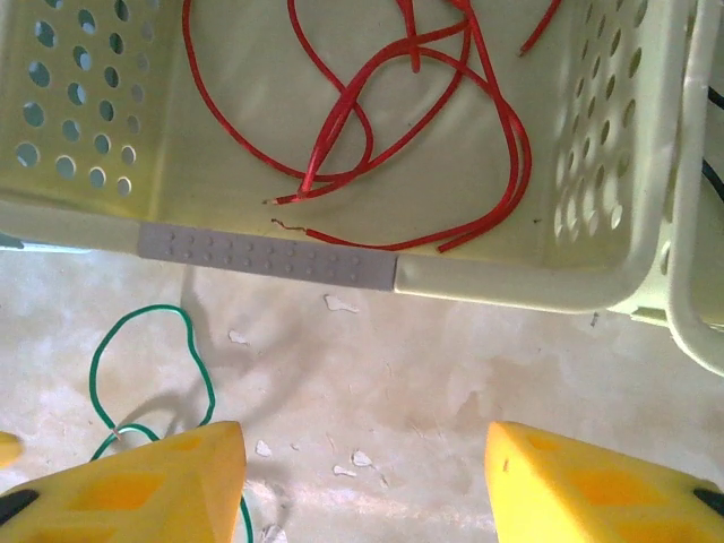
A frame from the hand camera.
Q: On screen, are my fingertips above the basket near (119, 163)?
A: No.
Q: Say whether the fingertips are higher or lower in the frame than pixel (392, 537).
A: In the frame, the fingertips appear higher than pixel (392, 537).
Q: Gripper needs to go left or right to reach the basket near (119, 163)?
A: My answer: left.
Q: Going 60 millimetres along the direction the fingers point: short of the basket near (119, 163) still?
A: yes
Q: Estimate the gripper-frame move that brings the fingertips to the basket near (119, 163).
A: The gripper should go 109 millimetres to the left, 32 millimetres up and 132 millimetres forward.
